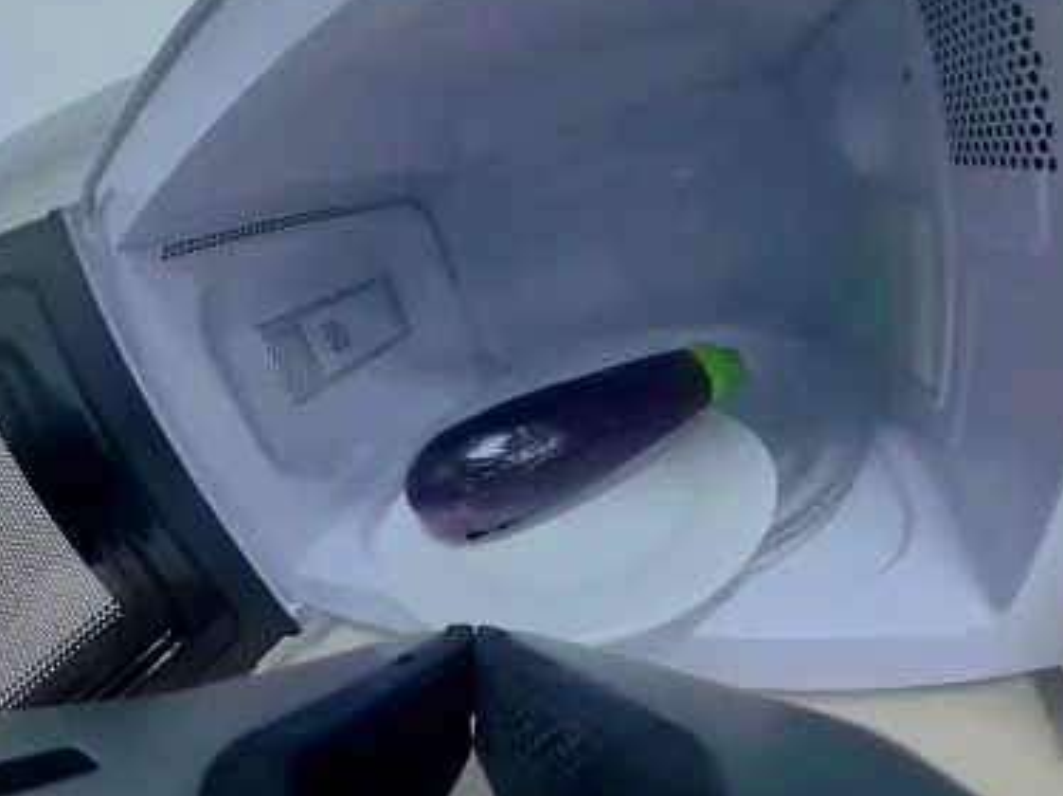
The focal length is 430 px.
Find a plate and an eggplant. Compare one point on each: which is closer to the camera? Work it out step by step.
Plate: at (680, 541), depth ~ 14.6 cm
Eggplant: at (552, 450), depth ~ 16.6 cm
Comparison: 14.6 < 16.6
Closer to the camera: plate
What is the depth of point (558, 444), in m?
0.166
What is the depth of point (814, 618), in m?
0.100
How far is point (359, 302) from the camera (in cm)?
30.0
